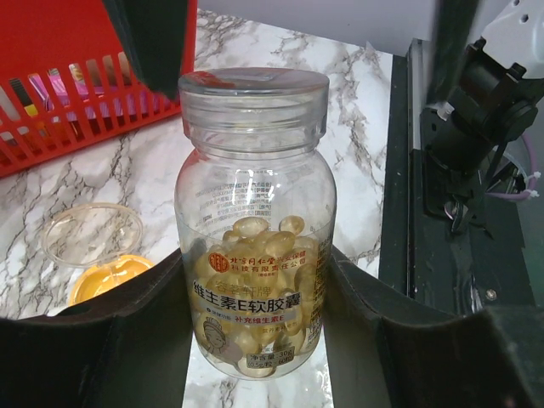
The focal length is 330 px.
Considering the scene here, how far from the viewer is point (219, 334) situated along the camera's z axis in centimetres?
10.5

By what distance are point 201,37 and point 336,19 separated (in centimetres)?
25.1

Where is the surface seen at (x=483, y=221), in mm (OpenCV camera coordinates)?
(241, 15, 381)

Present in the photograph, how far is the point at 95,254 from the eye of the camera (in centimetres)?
31.0

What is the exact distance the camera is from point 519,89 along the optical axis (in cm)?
30.2

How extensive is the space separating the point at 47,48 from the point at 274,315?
306mm

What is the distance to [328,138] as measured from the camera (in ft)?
1.44

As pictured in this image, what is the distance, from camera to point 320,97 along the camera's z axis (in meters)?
0.08

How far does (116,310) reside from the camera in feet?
0.25

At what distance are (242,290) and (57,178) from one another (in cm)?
34.9

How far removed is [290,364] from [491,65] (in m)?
0.34

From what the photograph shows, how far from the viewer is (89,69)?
1.020 feet

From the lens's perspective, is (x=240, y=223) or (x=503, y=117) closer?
(x=240, y=223)

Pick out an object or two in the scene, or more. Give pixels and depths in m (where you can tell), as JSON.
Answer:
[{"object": "pill bottle", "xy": [253, 224], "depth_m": 0.086}, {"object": "clear ribbed lid", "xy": [253, 98]}]

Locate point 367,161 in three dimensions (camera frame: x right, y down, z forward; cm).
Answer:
(11.9, -6.0, 42.3)

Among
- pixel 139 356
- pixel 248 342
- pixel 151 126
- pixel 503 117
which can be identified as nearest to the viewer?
pixel 139 356

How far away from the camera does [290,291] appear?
0.10 metres

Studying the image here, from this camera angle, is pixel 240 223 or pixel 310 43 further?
pixel 310 43
